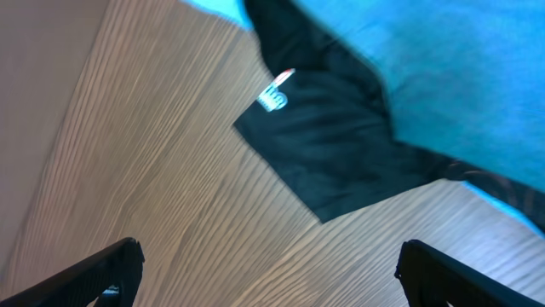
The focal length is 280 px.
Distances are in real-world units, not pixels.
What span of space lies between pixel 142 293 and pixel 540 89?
56.2 cm

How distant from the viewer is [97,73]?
1.247ft

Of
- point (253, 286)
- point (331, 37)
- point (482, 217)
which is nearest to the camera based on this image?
point (331, 37)

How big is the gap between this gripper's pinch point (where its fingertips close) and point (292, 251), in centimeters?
27.7

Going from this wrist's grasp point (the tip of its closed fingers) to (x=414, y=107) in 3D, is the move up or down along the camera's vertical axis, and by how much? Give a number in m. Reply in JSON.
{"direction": "up", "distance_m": 0.075}

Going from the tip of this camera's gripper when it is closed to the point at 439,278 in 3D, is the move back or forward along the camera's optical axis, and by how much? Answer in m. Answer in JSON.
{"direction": "back", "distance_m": 0.021}

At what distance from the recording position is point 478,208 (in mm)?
280

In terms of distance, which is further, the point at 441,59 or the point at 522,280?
the point at 522,280

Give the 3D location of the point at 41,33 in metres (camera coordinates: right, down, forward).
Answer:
(-0.308, -0.160, 0.369)

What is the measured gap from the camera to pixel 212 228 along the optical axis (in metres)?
0.383

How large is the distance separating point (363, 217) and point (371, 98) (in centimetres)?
13.7

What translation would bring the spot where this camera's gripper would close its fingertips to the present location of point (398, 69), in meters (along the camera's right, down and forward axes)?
(0.113, -0.107, 0.146)

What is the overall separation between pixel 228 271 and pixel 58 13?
0.412 m

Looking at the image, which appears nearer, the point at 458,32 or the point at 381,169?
the point at 458,32

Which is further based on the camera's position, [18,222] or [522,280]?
[18,222]

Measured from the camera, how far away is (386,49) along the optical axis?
9.32 inches

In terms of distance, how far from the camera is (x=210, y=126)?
348 mm

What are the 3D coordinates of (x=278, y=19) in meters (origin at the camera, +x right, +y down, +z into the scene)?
(0.008, -0.131, 0.271)

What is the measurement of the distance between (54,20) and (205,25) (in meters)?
0.211

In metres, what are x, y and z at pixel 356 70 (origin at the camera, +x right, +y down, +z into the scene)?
(0.082, -0.078, 0.261)

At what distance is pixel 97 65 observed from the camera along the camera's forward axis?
0.377 meters

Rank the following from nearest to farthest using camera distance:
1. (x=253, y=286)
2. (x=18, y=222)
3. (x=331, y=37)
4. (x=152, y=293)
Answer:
(x=331, y=37)
(x=253, y=286)
(x=152, y=293)
(x=18, y=222)

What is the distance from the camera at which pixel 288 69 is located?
0.286 meters

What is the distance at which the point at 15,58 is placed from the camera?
390 mm

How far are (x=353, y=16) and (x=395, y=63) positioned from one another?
0.054 meters

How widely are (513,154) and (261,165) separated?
0.245m

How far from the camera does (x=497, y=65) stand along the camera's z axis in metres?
0.213
